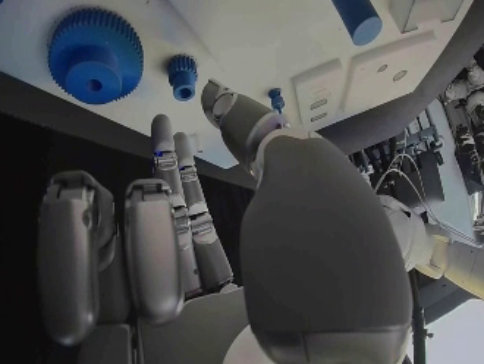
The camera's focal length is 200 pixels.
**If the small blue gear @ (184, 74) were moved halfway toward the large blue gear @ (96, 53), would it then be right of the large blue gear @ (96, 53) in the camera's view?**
yes

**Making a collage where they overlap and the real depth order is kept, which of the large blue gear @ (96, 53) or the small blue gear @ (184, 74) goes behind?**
the small blue gear

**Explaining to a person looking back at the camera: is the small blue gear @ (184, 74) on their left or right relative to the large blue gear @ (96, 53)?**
left

